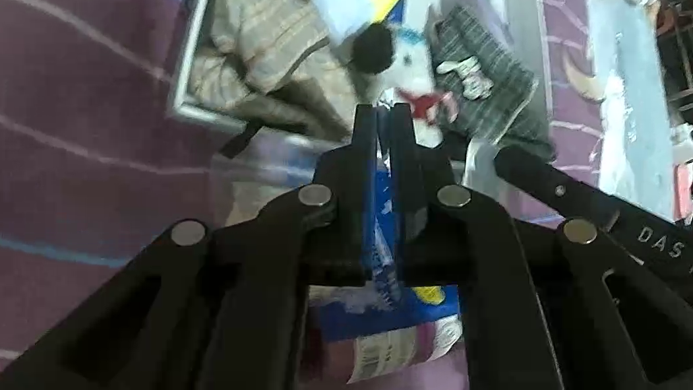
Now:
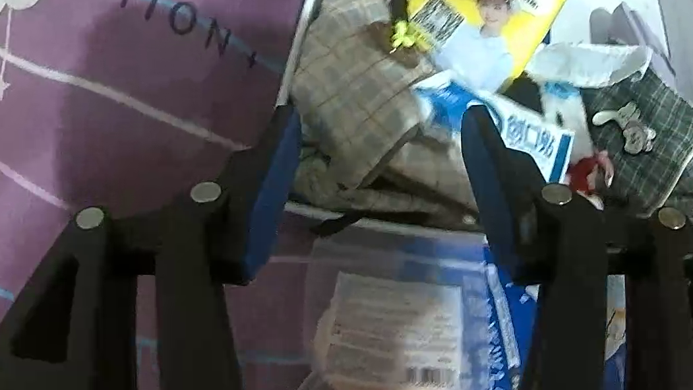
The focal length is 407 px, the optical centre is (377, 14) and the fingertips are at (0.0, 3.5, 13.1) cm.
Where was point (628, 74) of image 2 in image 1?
[471, 36]
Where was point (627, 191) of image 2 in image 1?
[466, 127]
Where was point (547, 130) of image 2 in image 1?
[395, 67]
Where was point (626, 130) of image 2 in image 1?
[466, 79]
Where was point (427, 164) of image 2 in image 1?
[314, 81]
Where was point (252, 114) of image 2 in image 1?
[160, 37]
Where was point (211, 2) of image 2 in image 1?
out of view
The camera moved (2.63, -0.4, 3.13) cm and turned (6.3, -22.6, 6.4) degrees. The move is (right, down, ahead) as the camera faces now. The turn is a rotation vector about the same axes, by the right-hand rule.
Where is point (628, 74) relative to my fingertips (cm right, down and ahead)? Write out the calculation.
Same point in image 1: (471, 36)
Lens distortion: too large to triangulate
Depth ~ 17.9 cm
Right of the camera ~ 12.9 cm
Down from the camera ~ 3.1 cm
From the fingertips = (right, down, depth) - fingertips = (12.9, 3.1, 17.9) - (0.0, 3.5, 13.1) = (12.9, -0.4, 4.8) cm
Is that point where the fingertips would close? no
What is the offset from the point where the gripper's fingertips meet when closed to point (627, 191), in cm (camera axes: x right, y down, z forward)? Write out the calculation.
Same point in image 1: (466, 127)
Lens distortion: too large to triangulate
Depth ~ 14.7 cm
Right of the camera ~ 11.4 cm
Down from the camera ~ 8.1 cm
From the fingertips = (right, down, depth) - fingertips = (11.4, 8.1, 14.7) - (0.0, 3.5, 13.1) = (11.4, 4.6, 1.6) cm
Is that point where the fingertips would close? no
